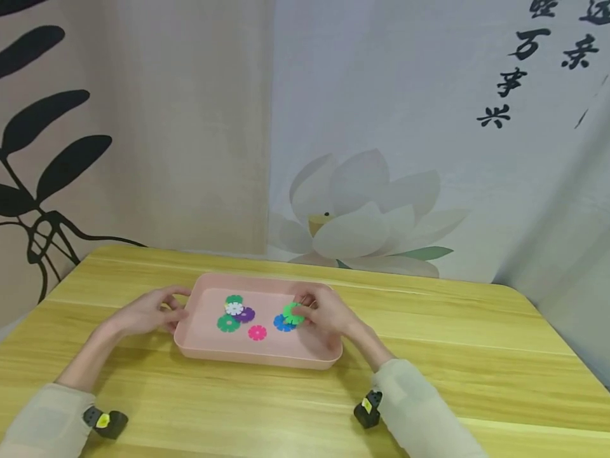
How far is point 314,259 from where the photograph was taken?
0.717 m

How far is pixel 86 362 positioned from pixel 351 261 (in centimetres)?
53.2

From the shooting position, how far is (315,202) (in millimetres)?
621

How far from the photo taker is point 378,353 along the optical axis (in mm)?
420

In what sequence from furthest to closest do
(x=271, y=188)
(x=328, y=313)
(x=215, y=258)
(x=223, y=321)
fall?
(x=215, y=258) > (x=271, y=188) > (x=223, y=321) > (x=328, y=313)

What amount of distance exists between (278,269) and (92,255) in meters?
0.412

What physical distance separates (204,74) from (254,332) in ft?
1.553

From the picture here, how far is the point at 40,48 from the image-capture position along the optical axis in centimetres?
40.7

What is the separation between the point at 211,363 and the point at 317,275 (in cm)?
29.7

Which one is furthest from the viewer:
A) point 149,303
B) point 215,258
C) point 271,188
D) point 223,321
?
point 215,258

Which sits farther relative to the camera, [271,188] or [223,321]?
[271,188]

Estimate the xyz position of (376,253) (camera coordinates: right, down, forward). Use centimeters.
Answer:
(15.9, 6.2, 70.2)

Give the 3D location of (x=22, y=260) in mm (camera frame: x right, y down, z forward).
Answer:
(-459, 58, 456)

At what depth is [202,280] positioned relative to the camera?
597mm

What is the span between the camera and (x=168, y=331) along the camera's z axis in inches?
19.22

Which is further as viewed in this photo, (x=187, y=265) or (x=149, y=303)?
(x=187, y=265)

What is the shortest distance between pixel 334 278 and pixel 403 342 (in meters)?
0.198

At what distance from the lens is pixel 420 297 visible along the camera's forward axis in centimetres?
68.1

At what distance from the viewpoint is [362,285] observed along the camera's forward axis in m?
0.686

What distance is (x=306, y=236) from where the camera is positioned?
0.672 meters

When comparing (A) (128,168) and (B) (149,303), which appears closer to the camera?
(B) (149,303)

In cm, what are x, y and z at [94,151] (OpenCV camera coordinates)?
(-38.7, -15.9, 52.9)

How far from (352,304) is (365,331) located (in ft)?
0.540
